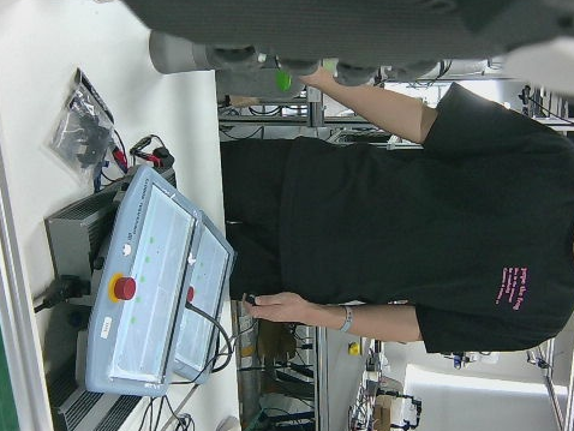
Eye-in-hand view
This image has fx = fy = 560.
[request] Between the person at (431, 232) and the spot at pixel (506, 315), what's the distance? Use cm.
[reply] Roughly 21.8 centimeters in a straight line.
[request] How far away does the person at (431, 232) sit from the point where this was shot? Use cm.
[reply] About 107.6 centimeters from the camera.
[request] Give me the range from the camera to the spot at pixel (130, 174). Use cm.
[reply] 86.6 centimeters from the camera.
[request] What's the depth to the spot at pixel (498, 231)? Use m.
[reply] 1.048 meters from the camera.
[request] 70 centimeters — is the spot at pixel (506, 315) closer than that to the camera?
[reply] no
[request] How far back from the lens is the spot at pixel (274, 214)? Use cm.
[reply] Depth: 117.2 centimeters.
